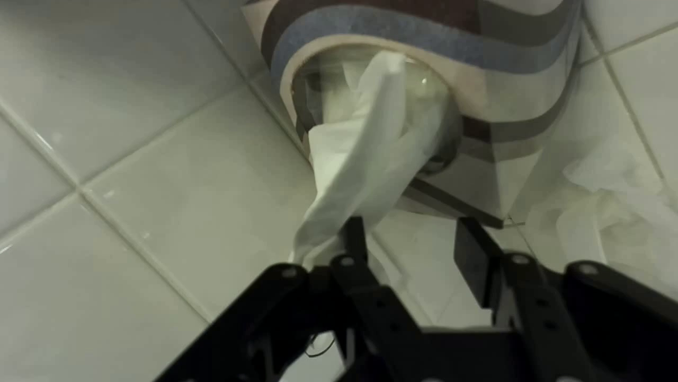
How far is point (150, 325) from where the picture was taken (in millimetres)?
189

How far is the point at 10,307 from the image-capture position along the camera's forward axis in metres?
0.16

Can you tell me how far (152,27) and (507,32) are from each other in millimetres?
179

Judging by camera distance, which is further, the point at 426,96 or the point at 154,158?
the point at 154,158

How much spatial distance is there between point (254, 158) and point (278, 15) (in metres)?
0.09

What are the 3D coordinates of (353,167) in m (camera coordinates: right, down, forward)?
(0.005, -0.010, 0.151)

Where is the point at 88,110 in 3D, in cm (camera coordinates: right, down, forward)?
(-12.2, -4.0, 18.7)

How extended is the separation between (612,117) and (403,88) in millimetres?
172

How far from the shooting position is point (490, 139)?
0.482 feet

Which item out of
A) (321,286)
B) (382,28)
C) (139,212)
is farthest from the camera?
(139,212)

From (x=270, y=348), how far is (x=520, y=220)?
0.954ft

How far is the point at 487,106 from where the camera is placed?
5.50 inches

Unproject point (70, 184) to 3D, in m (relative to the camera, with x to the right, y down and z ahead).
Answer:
(-0.124, -0.004, 0.179)

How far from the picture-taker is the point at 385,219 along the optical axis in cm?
28.4

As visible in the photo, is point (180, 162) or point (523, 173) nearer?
point (523, 173)

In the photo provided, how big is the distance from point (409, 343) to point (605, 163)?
9.09 inches

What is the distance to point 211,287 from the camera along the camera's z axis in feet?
0.68

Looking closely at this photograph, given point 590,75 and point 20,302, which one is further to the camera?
point 590,75

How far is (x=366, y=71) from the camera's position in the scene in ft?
0.50

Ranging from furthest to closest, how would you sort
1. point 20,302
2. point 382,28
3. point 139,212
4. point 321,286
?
point 139,212, point 20,302, point 382,28, point 321,286

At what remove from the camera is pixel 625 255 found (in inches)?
10.89

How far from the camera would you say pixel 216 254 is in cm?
21.1

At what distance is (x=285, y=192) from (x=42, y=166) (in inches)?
4.73
